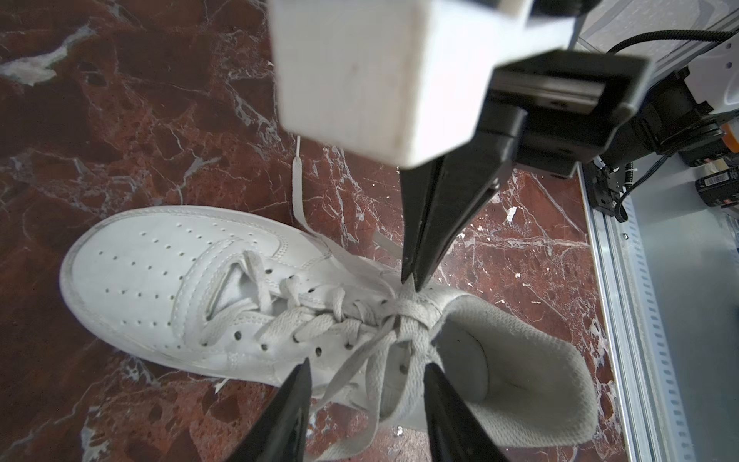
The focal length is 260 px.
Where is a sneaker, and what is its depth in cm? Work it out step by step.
Pixel: (216, 292)
Edge pixels: (71, 248), (569, 445)
Apparent size = √((569 − 71)² + (445 − 248)²) = 536 px
Actual size ≈ 26.3 cm
Distance from the camera = focal length × actual size / apparent size = 260 × 26.3 / 536 = 12.8 cm
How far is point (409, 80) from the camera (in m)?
0.034
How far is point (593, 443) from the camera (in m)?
0.277
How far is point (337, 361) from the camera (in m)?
0.122
